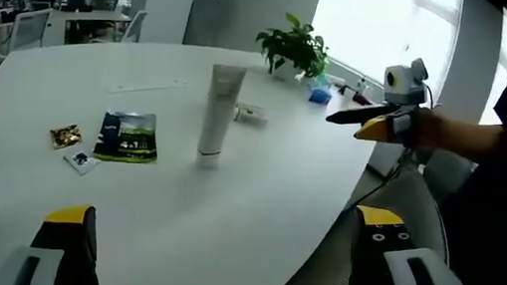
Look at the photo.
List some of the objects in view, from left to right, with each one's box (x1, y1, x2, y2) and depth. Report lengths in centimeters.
gold wrapped snack: [50, 125, 82, 148], 31.3 cm
small white packet: [64, 149, 101, 175], 28.9 cm
gray office chair: [121, 11, 147, 43], 182.9 cm
white squeeze tube: [197, 65, 246, 167], 30.3 cm
small white packet: [234, 103, 267, 125], 55.1 cm
green potted plant: [256, 13, 328, 81], 99.2 cm
blue plastic packet: [309, 87, 332, 105], 91.5 cm

